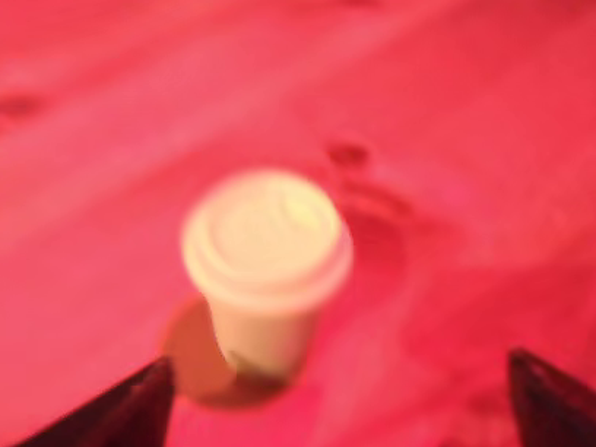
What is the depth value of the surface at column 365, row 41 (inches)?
It's 11.0 in away.
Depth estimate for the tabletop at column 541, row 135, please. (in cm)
About 24.2 cm.
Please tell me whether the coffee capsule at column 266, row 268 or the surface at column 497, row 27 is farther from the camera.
The surface at column 497, row 27, by depth.
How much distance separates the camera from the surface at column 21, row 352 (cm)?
Close to 16.6 cm.
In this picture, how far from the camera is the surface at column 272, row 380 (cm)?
Around 16.4 cm.
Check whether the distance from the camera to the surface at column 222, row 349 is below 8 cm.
no
